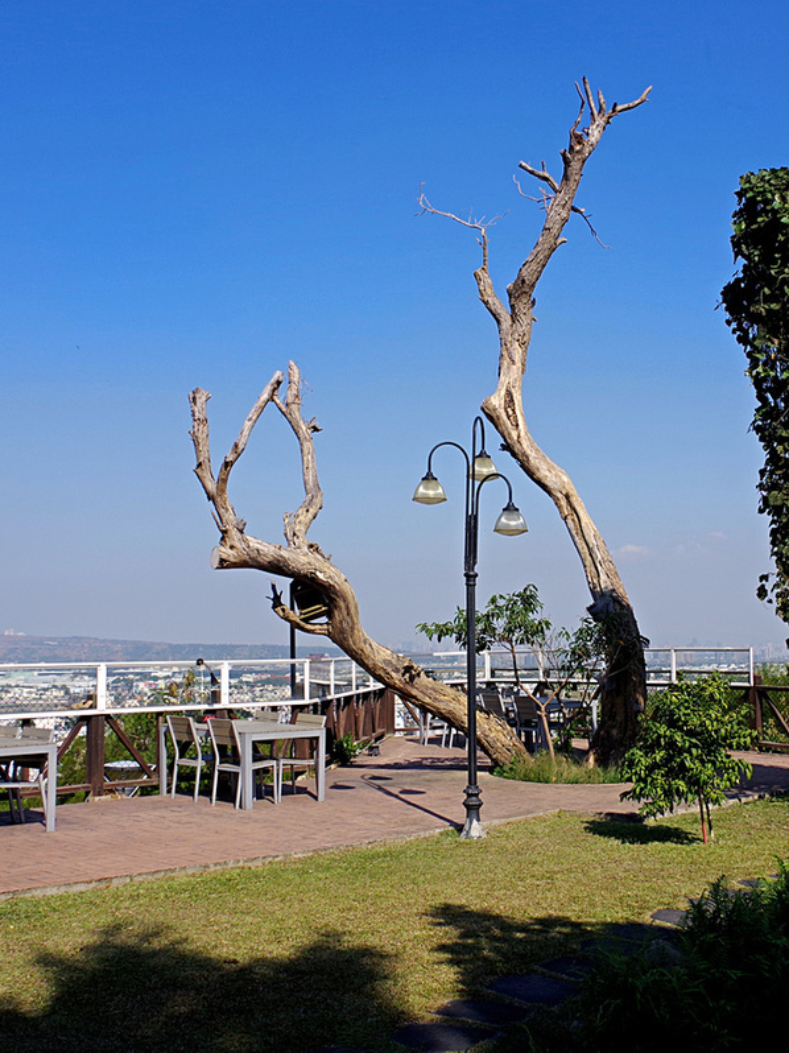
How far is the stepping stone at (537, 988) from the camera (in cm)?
438.7
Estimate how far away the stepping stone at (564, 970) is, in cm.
468.8
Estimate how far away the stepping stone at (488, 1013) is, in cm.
412.1
